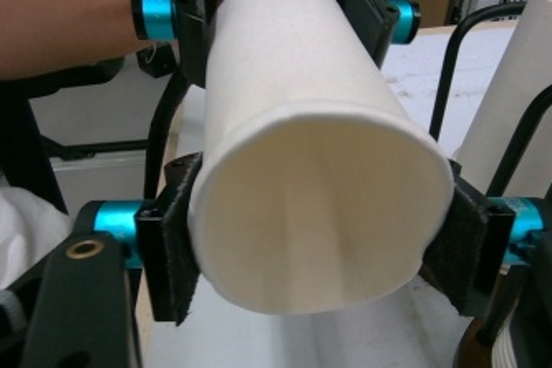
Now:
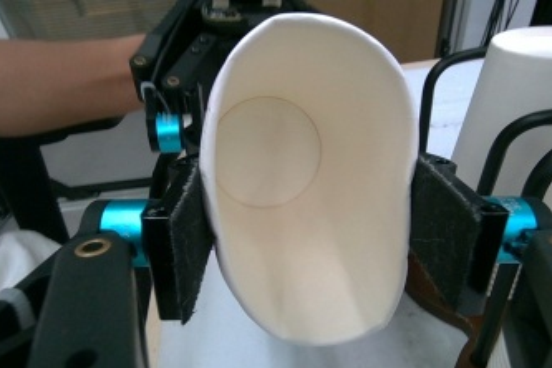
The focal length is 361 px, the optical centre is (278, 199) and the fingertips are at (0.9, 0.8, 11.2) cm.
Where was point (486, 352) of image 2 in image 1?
[494, 330]
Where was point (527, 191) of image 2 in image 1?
out of view
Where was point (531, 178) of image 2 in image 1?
out of view
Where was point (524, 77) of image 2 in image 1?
out of view
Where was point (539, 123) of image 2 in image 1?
out of view
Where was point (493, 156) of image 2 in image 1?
[526, 123]
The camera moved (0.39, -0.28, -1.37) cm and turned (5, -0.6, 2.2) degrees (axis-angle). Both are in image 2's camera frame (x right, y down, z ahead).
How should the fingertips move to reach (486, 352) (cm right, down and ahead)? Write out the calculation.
In image 1: (494, 330)
Lens distortion: small
Without the rotation = (494, 330) rotated by (-5, 0.6, -2.2) degrees = (513, 359)
Shift in x = 513 - 486 = 27 px
Pixels from centre = 513 - 278 = 235 px
Depth = (focal length * move right - pixels from centre * move ahead) / shift = (361 * 0.39 - 235 * (-1.37)) / 27 = (140.79 - (-321.95)) / 27 = 462.74 / 27 = 17.1 cm
Right of the camera ~ 10.0 cm
Down from the camera ~ 7.3 cm
Offset = (right, down, depth) - fingertips = (10.0, 7.3, 17.1) - (0.9, 0.8, 11.2) = (9.1, 6.5, 5.9) cm
Is that point where the fingertips would close? no
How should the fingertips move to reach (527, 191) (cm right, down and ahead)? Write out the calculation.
In image 1: out of view, so can't triangulate
Depth by eye ~ 12.0 cm
Right of the camera = (x - centre x) * depth / focal length = (527 - 278) * 12.0 / 361 = 8.3 cm
Down from the camera = (y - centre y) * depth / focal length = (191 - 199) * 12.0 / 361 = -0.3 cm
Offset = (right, down, depth) - fingertips = (8.3, -0.3, 12.0) - (0.9, 0.8, 11.2) = (7.4, -1.1, 0.8) cm
Is that point where the fingertips would close? no
